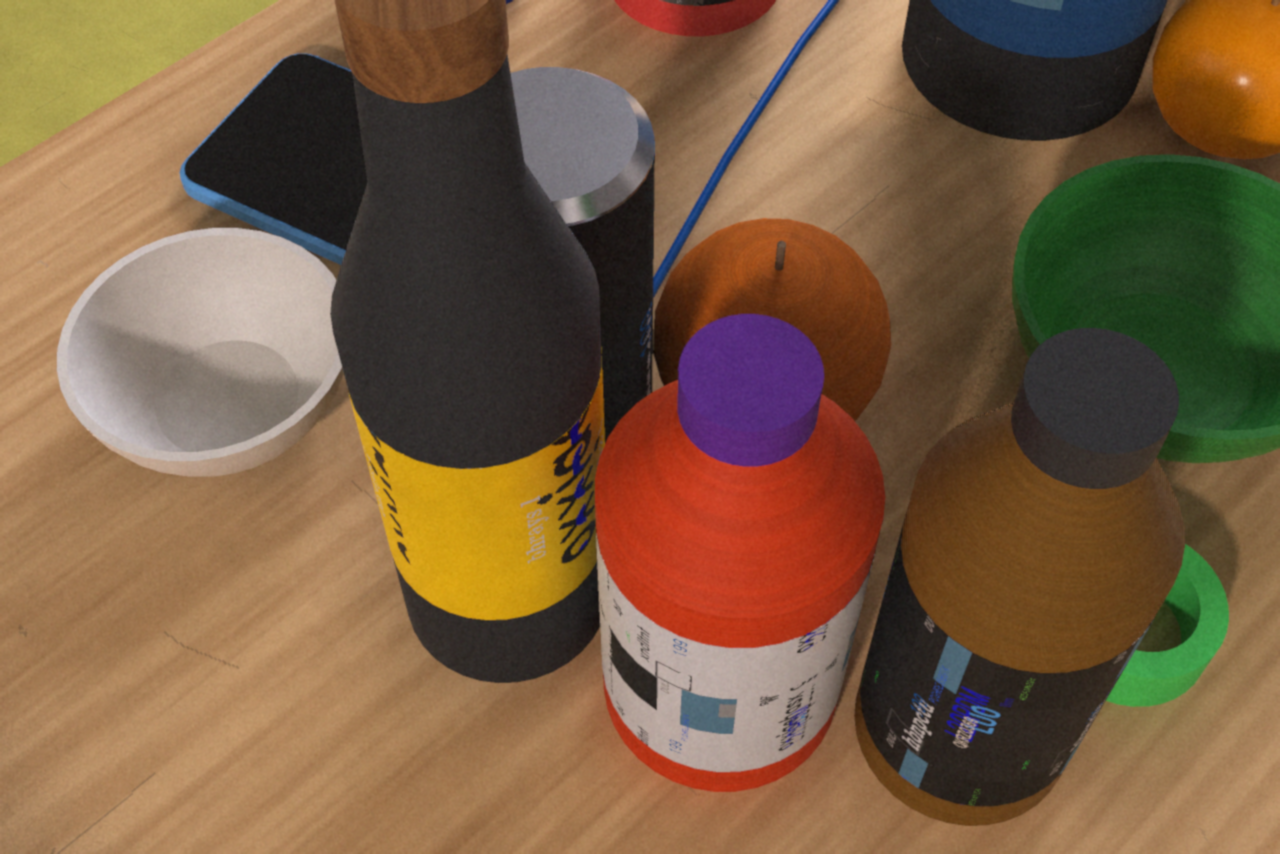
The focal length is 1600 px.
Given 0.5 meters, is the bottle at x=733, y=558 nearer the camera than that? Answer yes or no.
yes
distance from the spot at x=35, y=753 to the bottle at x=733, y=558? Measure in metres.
0.221 meters
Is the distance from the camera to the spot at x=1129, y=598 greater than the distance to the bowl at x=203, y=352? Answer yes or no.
no
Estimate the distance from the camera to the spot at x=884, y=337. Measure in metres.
0.466 meters
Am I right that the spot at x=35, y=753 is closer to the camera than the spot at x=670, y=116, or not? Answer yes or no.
yes
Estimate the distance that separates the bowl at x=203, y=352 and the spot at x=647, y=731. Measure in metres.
0.200 meters
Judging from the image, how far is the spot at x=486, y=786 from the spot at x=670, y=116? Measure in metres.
0.258 meters
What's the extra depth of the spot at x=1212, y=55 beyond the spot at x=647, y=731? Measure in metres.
0.106 meters
